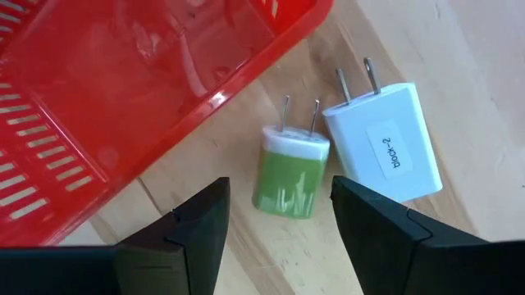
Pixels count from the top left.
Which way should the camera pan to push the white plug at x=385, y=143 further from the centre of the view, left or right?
left
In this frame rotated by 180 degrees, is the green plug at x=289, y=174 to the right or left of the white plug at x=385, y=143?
right
